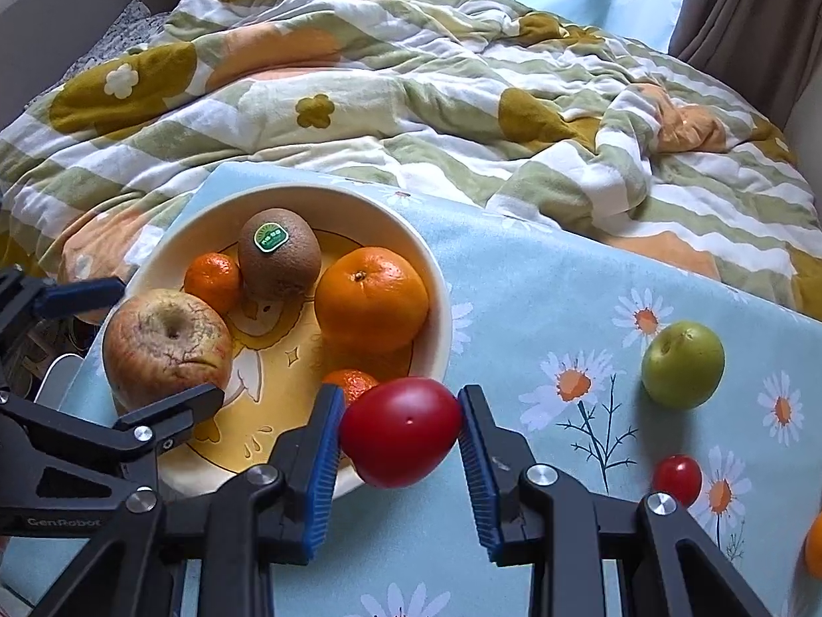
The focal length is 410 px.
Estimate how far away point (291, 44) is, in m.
0.657
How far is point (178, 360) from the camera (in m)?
0.170
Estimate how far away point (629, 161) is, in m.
0.488
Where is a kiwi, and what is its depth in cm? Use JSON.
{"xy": [280, 259], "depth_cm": 22.1}
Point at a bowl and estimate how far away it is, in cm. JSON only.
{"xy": [283, 358], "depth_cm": 22.7}
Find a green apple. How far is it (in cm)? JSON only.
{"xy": [682, 368], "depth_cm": 17.8}
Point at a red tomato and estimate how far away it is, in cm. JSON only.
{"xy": [402, 427], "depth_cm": 10.5}
